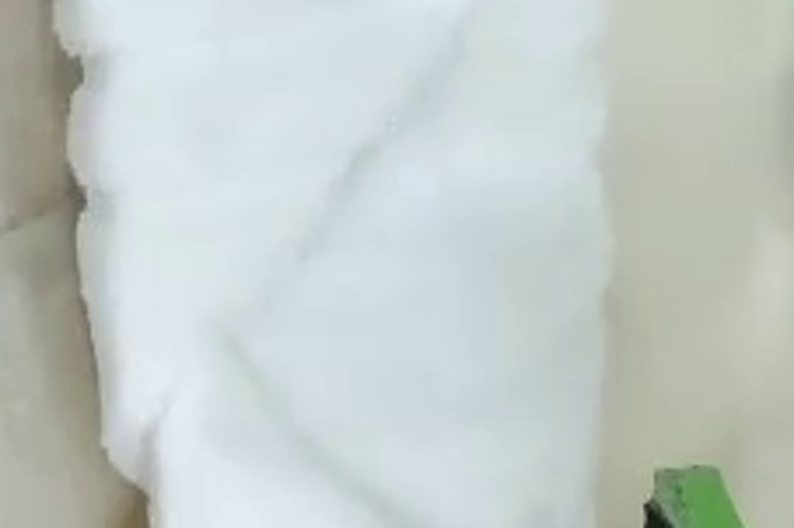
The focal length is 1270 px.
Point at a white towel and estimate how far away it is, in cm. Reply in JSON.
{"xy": [344, 211], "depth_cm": 17.5}
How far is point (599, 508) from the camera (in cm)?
25.3
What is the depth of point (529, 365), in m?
0.184
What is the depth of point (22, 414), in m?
0.204
